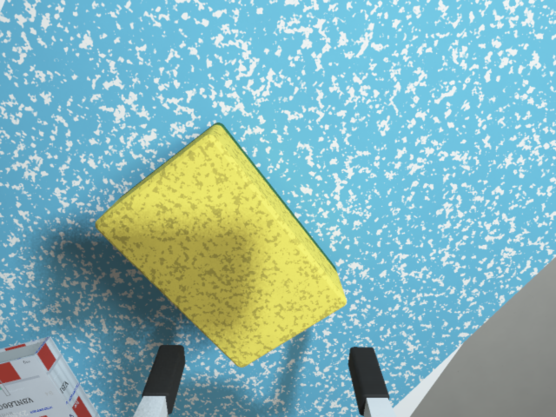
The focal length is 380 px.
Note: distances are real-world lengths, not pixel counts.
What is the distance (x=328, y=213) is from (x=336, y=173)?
0.079ft

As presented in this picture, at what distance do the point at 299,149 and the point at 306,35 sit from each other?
57 millimetres

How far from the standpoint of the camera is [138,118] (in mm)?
199

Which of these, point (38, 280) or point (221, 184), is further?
point (38, 280)

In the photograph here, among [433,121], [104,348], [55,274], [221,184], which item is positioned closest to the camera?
[221,184]

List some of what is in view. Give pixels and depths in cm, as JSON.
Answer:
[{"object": "sponge", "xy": [225, 248], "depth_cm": 18.8}]

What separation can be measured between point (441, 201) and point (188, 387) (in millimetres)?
208

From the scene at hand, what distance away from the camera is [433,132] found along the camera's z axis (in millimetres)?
207

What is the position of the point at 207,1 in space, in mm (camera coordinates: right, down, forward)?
(-33, -97, 180)

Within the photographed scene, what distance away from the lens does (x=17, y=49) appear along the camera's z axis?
0.18 meters

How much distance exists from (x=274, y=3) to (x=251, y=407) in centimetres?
25.8

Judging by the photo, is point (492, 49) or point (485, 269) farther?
point (485, 269)

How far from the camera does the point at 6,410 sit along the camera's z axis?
0.811 ft

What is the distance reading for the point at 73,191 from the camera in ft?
0.70

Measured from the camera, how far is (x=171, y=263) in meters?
0.19

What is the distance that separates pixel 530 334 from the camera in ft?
3.40

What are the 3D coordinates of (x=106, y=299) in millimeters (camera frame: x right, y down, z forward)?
(-106, 56, 239)

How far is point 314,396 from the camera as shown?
0.899 ft
